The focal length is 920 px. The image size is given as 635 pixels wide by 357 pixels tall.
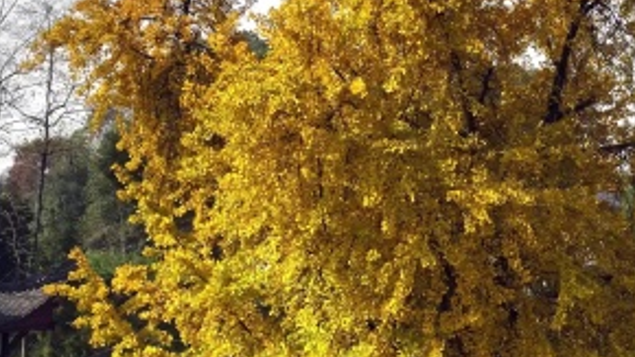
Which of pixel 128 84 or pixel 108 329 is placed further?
pixel 128 84

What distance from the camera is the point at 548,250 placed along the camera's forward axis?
9167 millimetres

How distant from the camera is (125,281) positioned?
1111 cm

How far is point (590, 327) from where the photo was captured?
959 centimetres

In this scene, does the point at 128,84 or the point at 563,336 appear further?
the point at 128,84

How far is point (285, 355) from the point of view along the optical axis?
9618mm

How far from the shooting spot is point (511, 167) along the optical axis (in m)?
9.22

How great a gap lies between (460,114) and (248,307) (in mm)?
3170

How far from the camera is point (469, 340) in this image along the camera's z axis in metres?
9.33

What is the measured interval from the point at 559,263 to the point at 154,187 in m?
8.00

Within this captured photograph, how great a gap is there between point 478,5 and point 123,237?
49084 mm

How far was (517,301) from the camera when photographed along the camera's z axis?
9338 mm

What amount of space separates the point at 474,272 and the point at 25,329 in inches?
1063

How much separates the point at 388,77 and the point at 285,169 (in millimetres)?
1383

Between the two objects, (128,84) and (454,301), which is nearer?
(454,301)

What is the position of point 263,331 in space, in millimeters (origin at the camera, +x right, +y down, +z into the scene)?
(-567, 1679, 10286)

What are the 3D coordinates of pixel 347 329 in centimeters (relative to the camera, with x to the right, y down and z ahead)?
(31, 151, 927)

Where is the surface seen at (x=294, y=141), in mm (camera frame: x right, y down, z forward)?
(-207, -361, 9078)

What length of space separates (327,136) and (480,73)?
2458 millimetres

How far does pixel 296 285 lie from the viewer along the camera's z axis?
32.7ft

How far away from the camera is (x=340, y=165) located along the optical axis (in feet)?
28.8
